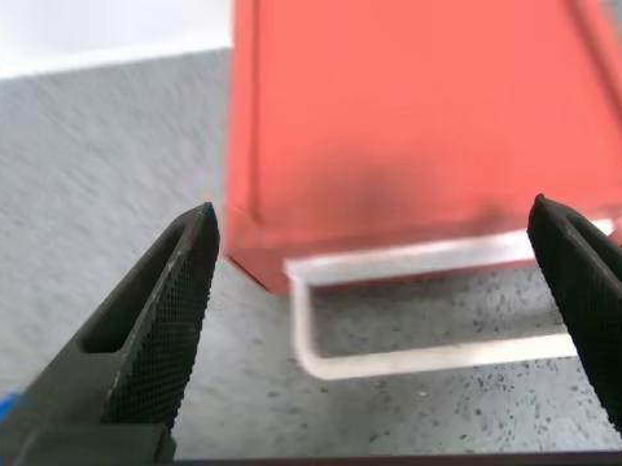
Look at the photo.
**Where along the depth axis is point x=518, y=356, counting from the camera? Round it. Say it as you would aloud.**
eighteen centimetres

**Estimate the camera's range to point x=149, y=330. Round it. Say it as you would aloud.**
eight centimetres

**For this image, determine the depth of point x=266, y=133. Round it. Say it as you would aloud.**
twenty-two centimetres

**How far does the salmon-red drawer at x=439, y=130 lie from the point of view of this shot? Round it. Say it as you would aloud.**
twenty centimetres

**Which is more close to camera, point x=574, y=101 or point x=391, y=413?**
point x=574, y=101

**How far away does point x=357, y=175 sit from the point where this was shot? Round it. Say it as you would aloud.**
nineteen centimetres

**Say the depth of point x=353, y=445. Round it. Say it as you would aloud.**
twenty-one centimetres

